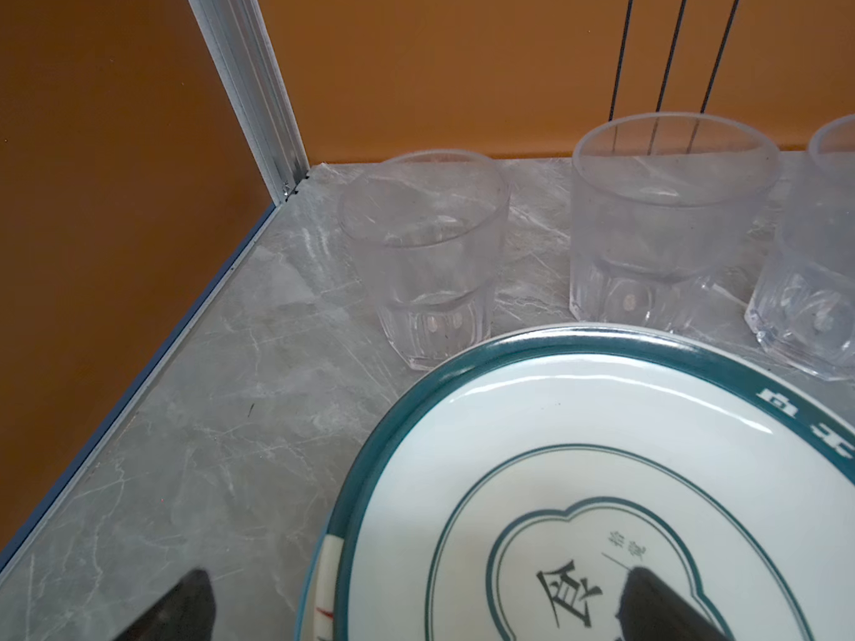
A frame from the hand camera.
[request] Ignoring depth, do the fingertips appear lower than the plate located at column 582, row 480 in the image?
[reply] yes
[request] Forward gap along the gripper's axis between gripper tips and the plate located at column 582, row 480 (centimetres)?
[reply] about 6.5 cm
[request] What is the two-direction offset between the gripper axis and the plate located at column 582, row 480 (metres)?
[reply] right by 0.066 m, down by 0.029 m
